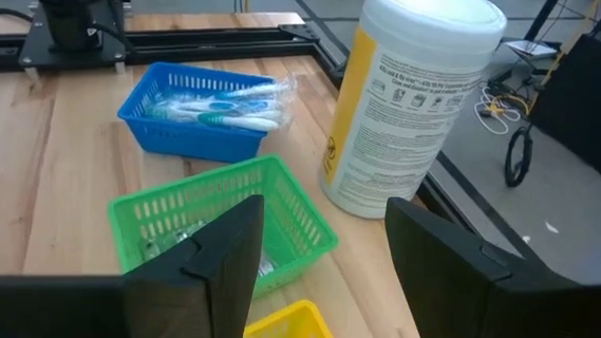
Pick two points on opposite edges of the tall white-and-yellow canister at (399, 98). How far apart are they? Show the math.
True size ~ 9.9 cm
Endpoints: (344, 80), (456, 118)
Size in pixels = sqrt((456 - 344)**2 + (118 - 80)**2) = 118 px
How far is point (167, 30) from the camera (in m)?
0.559
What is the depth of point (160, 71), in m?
0.416
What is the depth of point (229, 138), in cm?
35.9
